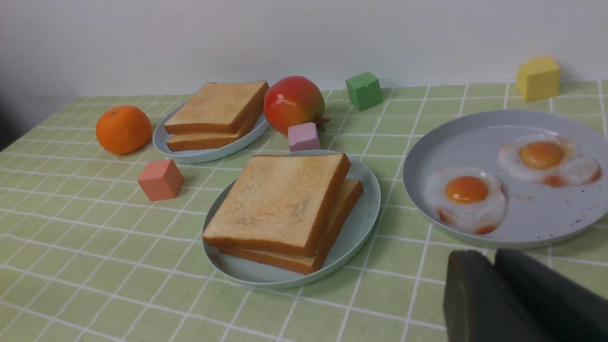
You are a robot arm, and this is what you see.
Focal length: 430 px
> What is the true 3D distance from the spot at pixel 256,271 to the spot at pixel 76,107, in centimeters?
69
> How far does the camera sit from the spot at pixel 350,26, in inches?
23
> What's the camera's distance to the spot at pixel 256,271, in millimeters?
414
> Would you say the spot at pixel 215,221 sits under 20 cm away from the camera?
Nope
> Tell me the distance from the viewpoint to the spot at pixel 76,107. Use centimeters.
90
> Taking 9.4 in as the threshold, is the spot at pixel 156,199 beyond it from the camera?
Yep
